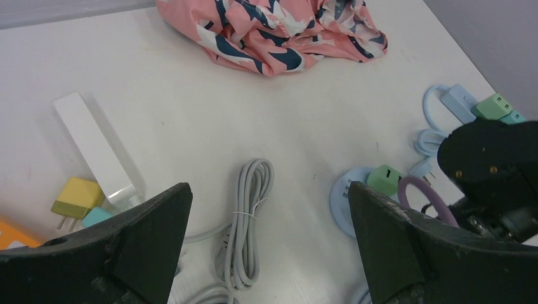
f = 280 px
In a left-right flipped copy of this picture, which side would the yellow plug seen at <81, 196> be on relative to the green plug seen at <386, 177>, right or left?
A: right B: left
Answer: A
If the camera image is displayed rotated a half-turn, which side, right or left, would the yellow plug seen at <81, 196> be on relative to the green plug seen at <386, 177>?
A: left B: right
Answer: B
